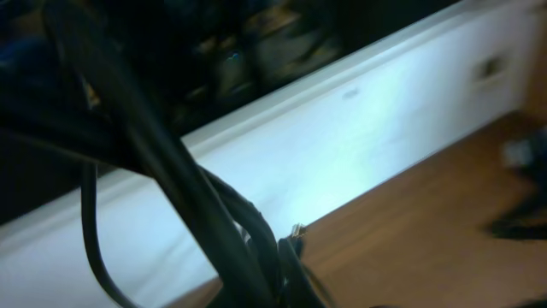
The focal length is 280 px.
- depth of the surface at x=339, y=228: 74.4 centimeters
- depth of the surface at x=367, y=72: 59.8 centimeters
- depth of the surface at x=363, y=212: 76.3 centimeters
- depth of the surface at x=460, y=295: 55.1 centimeters
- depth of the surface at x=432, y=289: 57.4 centimeters
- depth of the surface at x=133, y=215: 54.7 centimeters
